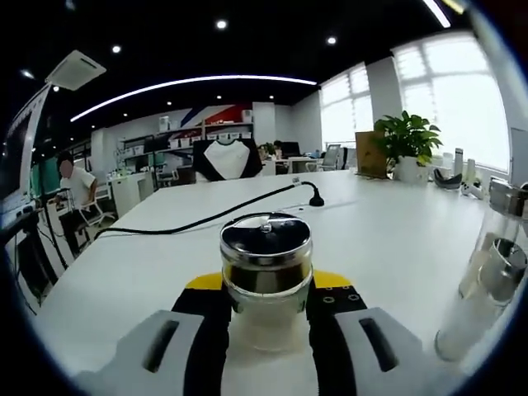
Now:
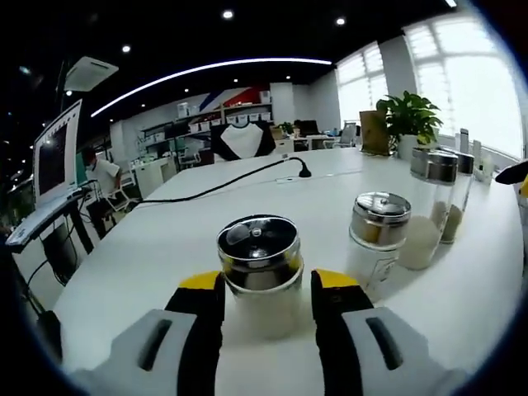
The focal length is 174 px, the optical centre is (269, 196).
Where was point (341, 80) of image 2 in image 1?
[324, 101]
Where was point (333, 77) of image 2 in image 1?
[317, 99]
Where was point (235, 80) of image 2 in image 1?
[218, 97]
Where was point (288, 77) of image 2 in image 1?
[271, 96]
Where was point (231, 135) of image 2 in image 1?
[215, 152]
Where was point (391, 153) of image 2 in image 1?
[389, 175]
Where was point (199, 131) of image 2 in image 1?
[178, 147]
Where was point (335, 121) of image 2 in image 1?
[316, 143]
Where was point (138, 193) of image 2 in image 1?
[113, 207]
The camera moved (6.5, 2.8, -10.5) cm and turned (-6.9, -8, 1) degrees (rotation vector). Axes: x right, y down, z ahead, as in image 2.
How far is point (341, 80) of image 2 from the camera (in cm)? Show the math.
Same point in image 1: (324, 101)
Lens distortion: too large to triangulate
Depth by eye: about 320.9 cm
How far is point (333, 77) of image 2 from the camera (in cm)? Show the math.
Same point in image 1: (317, 99)
Lens distortion: too large to triangulate
Depth by eye: about 343.8 cm
